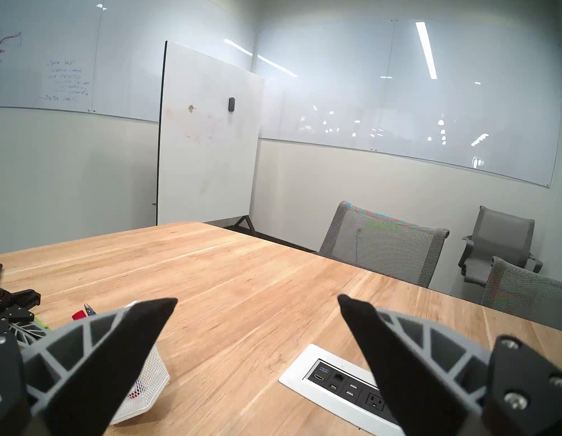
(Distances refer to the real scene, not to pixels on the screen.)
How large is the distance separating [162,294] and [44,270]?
32.3 centimetres

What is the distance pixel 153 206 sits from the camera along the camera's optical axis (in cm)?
236.1

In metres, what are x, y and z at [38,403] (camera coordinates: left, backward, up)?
(0.054, -0.044, -0.041)

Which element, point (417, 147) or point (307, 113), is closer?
point (417, 147)

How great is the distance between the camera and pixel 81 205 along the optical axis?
1.814m

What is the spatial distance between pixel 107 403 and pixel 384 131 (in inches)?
105.95

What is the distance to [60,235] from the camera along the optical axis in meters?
1.730

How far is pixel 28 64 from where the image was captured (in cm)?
128.4

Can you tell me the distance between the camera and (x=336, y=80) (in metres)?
2.590

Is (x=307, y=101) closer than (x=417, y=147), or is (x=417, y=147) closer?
(x=417, y=147)

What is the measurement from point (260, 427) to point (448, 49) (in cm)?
281.2

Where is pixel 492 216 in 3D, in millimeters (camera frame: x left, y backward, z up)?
(-1628, -1975, 22)

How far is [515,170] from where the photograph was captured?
1.931 m

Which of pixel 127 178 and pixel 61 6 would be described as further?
pixel 127 178

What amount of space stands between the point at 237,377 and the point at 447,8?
299.1 cm

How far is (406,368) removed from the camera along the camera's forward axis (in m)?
0.071

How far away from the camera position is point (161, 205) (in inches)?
84.05

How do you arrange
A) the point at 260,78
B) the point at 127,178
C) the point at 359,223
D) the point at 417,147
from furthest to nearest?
the point at 260,78 → the point at 417,147 → the point at 127,178 → the point at 359,223

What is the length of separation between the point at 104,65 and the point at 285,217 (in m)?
2.179

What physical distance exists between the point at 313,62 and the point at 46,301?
2.944 metres

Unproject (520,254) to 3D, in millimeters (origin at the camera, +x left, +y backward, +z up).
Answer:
(-1793, -1830, -259)

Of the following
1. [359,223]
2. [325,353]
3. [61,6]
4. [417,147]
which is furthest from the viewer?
[417,147]

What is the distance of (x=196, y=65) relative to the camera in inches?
81.44
